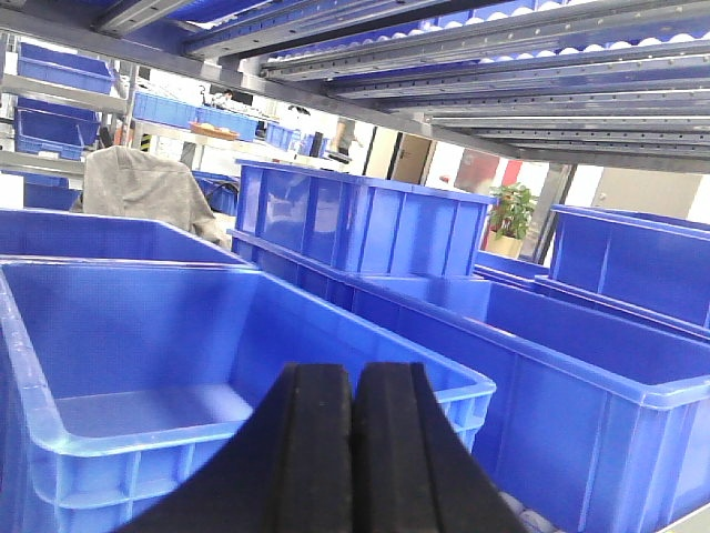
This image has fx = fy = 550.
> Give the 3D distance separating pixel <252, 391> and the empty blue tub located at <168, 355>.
About 11.2 centimetres.
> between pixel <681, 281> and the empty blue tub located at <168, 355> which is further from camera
Pixel <681, 281>.
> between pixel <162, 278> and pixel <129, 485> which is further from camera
Pixel <162, 278>.
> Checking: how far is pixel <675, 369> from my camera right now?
About 75.0 centimetres.
